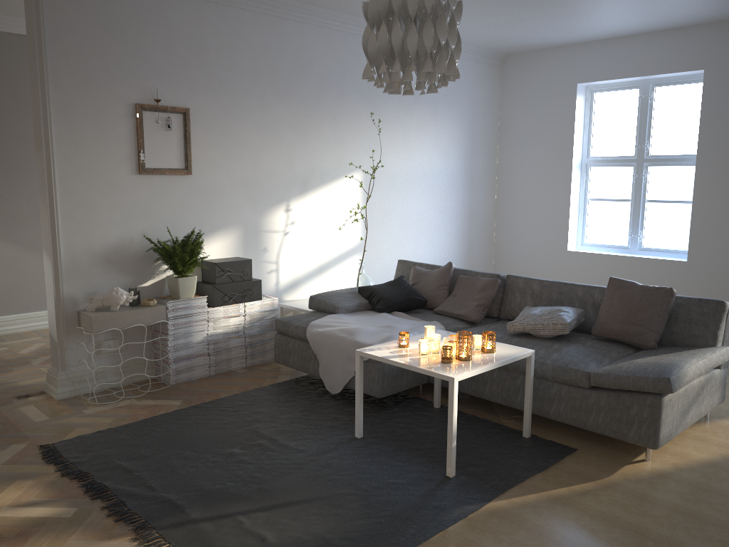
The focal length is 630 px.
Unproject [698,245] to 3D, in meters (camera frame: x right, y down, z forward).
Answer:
(3.06, -0.35, 5.79)

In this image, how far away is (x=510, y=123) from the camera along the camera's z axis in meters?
7.05

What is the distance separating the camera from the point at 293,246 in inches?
209

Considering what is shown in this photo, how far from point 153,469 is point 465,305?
8.02 ft

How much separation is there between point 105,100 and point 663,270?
16.6ft

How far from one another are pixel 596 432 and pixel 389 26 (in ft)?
7.71

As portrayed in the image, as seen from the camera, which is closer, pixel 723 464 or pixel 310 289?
pixel 723 464

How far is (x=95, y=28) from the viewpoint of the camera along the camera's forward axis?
4.00m

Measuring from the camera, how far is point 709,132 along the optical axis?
5.62 meters

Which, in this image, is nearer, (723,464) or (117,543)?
(117,543)

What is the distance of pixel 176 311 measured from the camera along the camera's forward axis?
14.2 feet

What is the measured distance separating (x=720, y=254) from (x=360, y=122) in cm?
344

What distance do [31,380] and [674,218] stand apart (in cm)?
578

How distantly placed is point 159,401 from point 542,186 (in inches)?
183

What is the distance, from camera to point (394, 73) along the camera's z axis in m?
2.15

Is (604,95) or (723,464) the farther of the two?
(604,95)

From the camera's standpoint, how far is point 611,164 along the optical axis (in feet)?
21.3

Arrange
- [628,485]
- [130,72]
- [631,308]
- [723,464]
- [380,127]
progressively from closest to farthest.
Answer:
[628,485]
[723,464]
[631,308]
[130,72]
[380,127]

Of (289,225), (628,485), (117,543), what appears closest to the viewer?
(117,543)

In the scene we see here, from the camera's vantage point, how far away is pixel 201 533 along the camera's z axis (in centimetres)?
255

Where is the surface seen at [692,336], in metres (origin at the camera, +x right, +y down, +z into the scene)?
(1.91, 0.31, 3.69)

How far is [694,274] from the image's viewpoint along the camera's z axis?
5836 mm

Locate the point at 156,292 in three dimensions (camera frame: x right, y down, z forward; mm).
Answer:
(-1485, 63, 4503)
